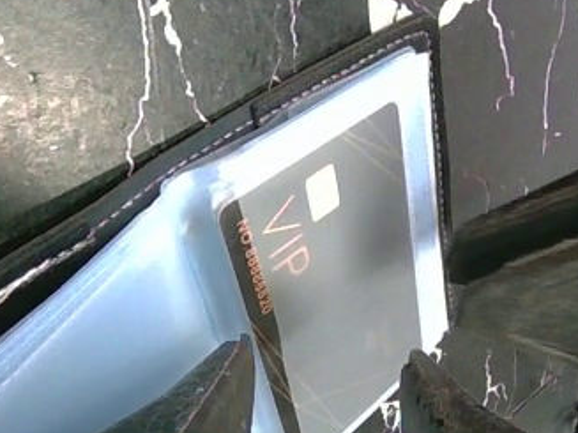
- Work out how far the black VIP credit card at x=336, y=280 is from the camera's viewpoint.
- Maybe 166 mm.
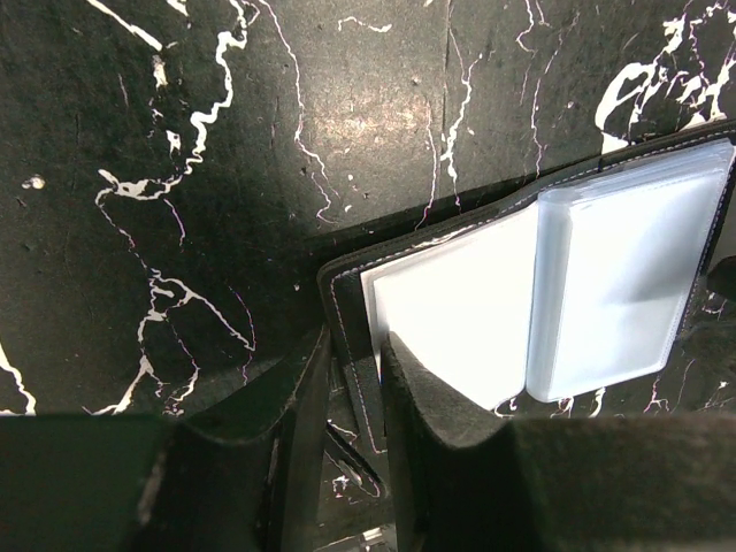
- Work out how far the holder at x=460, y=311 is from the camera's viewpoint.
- Maybe 153 mm.
